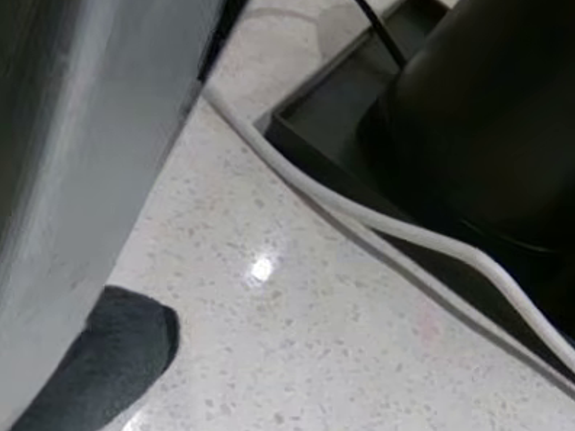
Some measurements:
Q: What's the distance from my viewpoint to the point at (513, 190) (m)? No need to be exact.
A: 0.46 m
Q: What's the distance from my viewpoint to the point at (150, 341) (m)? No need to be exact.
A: 0.32 m
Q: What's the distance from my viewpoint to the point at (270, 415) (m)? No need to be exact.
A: 0.34 m
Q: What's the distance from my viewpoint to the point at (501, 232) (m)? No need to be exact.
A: 0.47 m
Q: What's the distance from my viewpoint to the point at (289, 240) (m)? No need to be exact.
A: 0.42 m
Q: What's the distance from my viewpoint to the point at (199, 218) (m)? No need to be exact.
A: 0.40 m
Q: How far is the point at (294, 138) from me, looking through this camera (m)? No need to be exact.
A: 0.47 m
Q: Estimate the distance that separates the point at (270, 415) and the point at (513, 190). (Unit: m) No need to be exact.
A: 0.18 m
